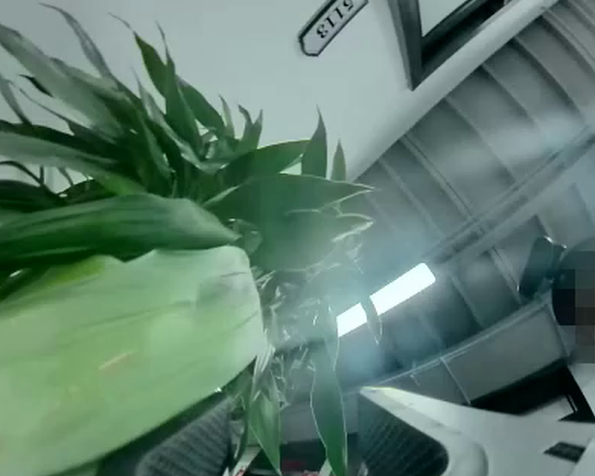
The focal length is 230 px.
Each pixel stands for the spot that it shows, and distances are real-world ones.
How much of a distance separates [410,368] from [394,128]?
208.9cm

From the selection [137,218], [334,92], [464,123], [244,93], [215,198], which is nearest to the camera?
[137,218]

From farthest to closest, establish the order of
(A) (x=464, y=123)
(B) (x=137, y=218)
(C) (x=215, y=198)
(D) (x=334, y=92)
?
(A) (x=464, y=123) > (D) (x=334, y=92) > (C) (x=215, y=198) > (B) (x=137, y=218)

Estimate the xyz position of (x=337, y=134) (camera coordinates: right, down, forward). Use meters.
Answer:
(0.198, -0.530, 1.143)

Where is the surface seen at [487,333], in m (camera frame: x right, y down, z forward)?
(1.573, 0.727, 1.455)

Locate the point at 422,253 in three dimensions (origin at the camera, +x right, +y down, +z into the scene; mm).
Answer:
(1087, 107, 1864)

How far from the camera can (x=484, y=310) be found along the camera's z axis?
167.0 centimetres

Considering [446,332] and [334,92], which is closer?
[334,92]

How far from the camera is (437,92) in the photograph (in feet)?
4.785

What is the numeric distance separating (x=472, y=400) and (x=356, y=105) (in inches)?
100.16

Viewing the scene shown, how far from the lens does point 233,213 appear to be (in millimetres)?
286

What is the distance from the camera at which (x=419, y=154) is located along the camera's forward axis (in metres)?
1.810

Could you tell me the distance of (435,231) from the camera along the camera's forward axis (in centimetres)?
183.1

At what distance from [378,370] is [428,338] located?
0.707m

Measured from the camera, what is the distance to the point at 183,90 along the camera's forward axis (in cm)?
30.8

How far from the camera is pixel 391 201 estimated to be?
198.8cm

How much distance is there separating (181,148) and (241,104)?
0.476 m

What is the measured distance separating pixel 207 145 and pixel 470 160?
2.043 m

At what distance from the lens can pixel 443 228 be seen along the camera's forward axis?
5.889ft

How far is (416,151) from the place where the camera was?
181.9 cm

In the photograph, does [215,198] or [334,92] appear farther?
[334,92]

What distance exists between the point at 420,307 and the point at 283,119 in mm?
2007

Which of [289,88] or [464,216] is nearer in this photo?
[289,88]
